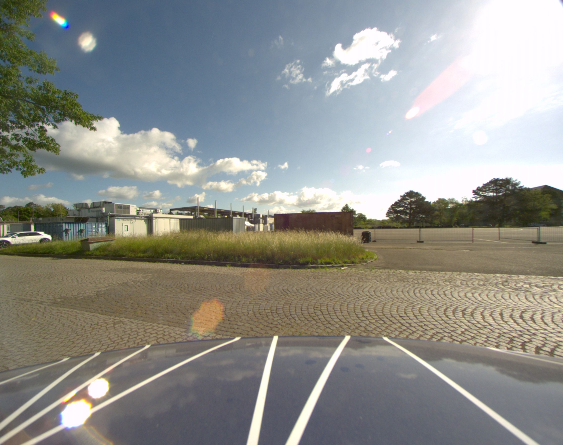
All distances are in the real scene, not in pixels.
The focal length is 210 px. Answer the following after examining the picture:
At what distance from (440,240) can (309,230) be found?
14044 millimetres

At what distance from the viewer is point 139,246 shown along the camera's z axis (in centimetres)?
1283

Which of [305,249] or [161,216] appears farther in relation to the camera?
[161,216]

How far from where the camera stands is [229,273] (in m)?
8.14

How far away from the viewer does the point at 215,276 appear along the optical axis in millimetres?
7611

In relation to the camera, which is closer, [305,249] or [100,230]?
[305,249]

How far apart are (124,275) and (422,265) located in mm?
11854

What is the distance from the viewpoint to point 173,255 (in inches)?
444

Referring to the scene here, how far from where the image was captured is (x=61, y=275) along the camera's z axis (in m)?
7.88

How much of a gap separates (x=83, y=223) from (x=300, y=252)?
105 feet

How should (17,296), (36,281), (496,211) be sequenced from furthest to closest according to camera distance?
(496,211), (36,281), (17,296)

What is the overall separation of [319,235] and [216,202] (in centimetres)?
5025

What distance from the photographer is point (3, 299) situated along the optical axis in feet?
17.2

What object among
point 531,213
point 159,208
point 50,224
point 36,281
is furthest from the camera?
point 531,213

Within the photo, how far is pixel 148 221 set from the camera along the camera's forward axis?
1410 inches

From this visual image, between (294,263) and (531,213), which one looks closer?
(294,263)

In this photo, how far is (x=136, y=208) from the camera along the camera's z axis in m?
34.0

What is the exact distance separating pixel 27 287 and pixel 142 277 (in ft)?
10.4

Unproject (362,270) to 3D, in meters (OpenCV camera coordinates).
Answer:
(3.21, 1.92, 8.53)

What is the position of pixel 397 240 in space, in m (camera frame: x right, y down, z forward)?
(11.61, 1.81, 21.70)

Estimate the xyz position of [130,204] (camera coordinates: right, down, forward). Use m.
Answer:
(-23.89, -2.78, 33.15)

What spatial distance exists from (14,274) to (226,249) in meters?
8.21

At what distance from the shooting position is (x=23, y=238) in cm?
2161
